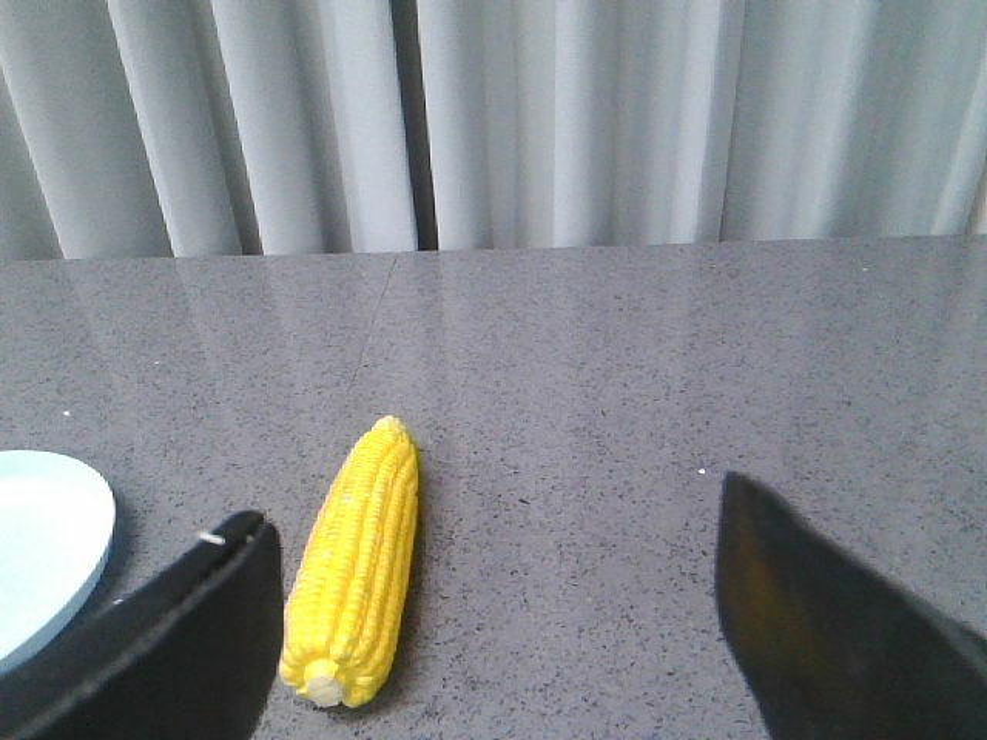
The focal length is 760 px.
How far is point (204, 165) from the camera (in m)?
0.725
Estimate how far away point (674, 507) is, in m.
0.421
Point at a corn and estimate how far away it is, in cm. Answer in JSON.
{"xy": [344, 608], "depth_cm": 31.4}
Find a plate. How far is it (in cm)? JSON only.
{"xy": [56, 501], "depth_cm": 43.8}
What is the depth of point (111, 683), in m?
0.071
